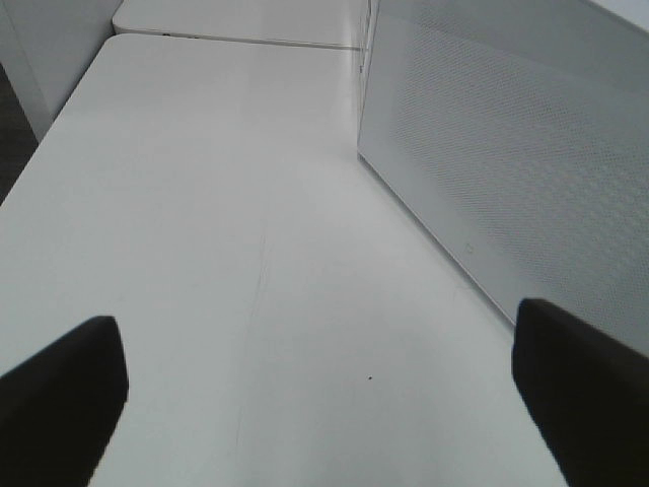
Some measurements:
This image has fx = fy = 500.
Query: Nearer to camera: the point at (244, 408), or the point at (547, 329)?
Result: The point at (547, 329) is closer to the camera.
Query: Is the camera closer to the point at (643, 111) than to the point at (368, 210)?
Result: yep
Query: Give me the range from the camera to the point at (249, 330). (Unit: centimeters)
Result: 38.1 centimeters from the camera.
Query: Estimate the camera's range to the point at (521, 293). (Unit: centimeters)
Result: I'd say 38.3 centimeters.
